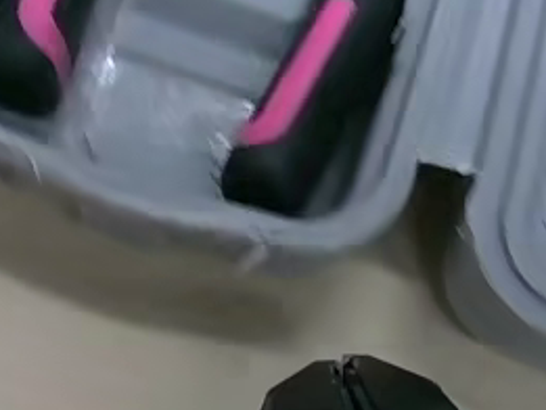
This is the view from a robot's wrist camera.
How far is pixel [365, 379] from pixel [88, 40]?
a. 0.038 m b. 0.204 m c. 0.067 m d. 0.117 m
c. 0.067 m
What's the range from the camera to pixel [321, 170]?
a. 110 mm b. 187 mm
a. 110 mm
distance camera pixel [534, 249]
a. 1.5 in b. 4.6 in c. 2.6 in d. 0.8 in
b. 4.6 in
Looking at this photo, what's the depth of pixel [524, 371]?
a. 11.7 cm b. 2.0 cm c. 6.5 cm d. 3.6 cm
a. 11.7 cm
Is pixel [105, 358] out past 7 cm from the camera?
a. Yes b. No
a. Yes
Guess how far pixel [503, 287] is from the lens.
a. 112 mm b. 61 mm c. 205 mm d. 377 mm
a. 112 mm
